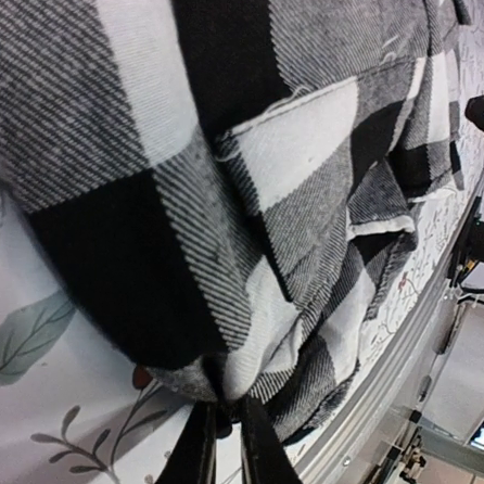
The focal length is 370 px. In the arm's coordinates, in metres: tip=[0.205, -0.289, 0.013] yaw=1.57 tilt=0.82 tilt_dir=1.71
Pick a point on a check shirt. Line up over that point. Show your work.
Check shirt: at (242, 186)
Going straight down, the gripper lands at: (228, 411)
Error right in the picture ≈ 0.000 m
Error up in the picture ≈ 0.063 m
Picture right, in the arm's axes = (cos(yaw), sin(yaw)) = (cos(1.57), sin(1.57)) = (0.001, 1.000)
Picture up, in the arm's axes = (-sin(yaw), cos(yaw)) = (-1.000, 0.001)
Move = error right · picture right + error up · picture up = 0.000 · (0.001, 1.000) + 0.063 · (-1.000, 0.001) = (-0.063, 0.000) m
Goal = tip + move = (0.205, -0.289) + (-0.063, 0.000) = (0.142, -0.289) m
Length of the move = √((-0.063)² + 0.000²) = 0.063 m
Lined up to begin with (within 0.02 m)? 0.063 ≥ 0.02, so no
